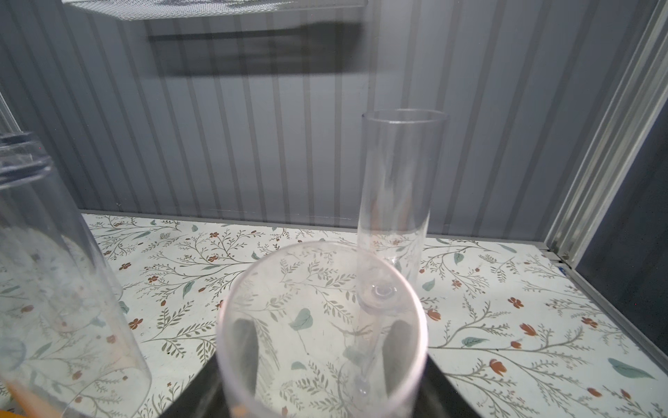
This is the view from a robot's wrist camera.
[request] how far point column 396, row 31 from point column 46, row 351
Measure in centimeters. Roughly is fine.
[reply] About 47 cm
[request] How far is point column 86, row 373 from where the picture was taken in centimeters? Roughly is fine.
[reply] About 12 cm
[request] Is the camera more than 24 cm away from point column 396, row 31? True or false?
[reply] True
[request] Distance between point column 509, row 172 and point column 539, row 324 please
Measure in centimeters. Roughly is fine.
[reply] About 24 cm
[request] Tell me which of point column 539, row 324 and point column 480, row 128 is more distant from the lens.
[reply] Point column 480, row 128
